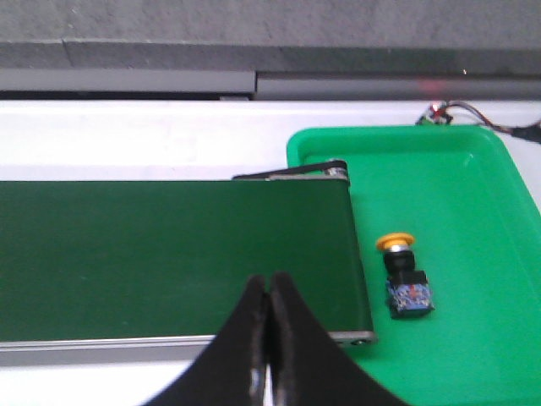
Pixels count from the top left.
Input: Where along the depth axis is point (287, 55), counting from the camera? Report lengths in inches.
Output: 20.0 in
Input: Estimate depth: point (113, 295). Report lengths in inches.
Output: 13.0 in
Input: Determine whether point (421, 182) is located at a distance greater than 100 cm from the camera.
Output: No
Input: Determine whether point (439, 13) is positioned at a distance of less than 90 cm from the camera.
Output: Yes
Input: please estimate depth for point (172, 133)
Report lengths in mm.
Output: 529 mm
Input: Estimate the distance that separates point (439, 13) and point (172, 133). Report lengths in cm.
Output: 38.7 cm
